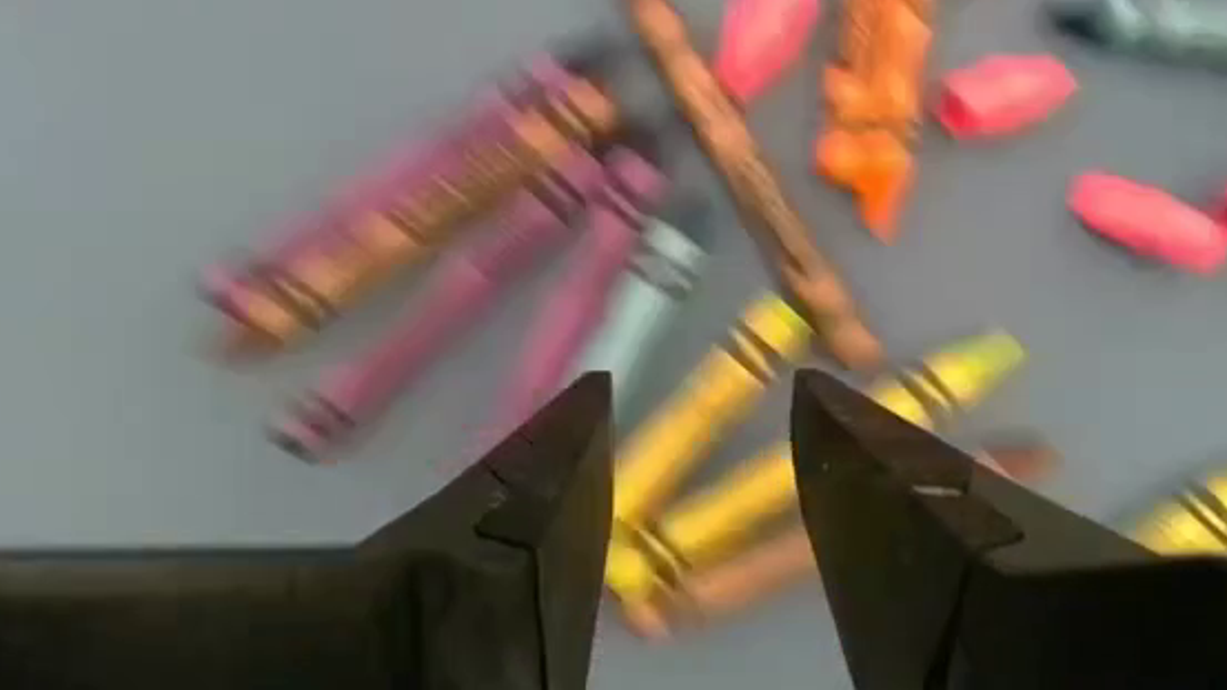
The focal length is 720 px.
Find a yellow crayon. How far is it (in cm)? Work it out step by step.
Location: (671, 442)
Endpoints: (678, 391), (722, 431)
Apparent size = √((722 − 678)² + (431 − 391)²) = 59 px
True size ≈ 1.2 cm
Distance from the camera = focal length × true size ÷ apparent size = 720 × 1.2 ÷ 59 = 14.6 cm
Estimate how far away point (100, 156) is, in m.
0.142
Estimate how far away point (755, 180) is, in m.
0.139
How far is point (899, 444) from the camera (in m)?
0.077
